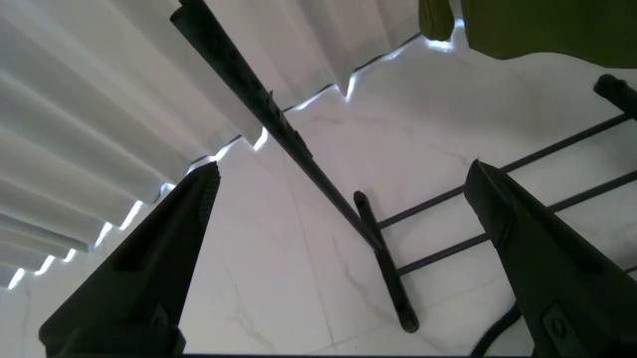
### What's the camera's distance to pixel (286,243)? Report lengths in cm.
102.3

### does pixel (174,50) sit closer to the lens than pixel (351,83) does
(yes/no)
Yes

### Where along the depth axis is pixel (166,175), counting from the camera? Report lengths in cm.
133.4

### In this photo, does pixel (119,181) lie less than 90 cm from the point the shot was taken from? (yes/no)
No

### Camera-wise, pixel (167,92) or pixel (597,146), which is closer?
pixel (597,146)

